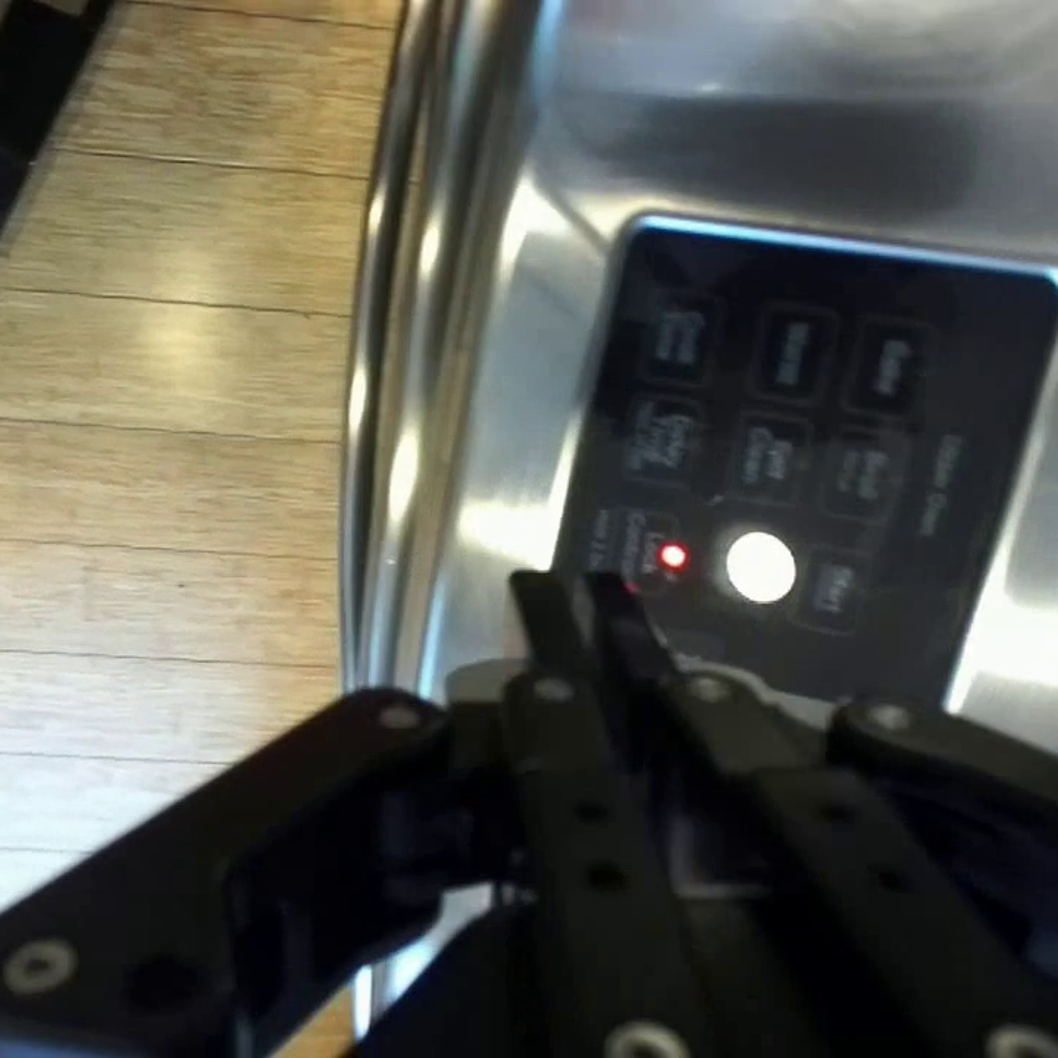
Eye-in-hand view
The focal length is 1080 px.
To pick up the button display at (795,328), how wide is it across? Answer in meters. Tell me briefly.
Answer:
Measured across, the button display at (795,328) comes to 0.015 m.
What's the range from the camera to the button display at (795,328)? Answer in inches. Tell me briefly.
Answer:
The camera is separated from the button display at (795,328) by 9.0 in.
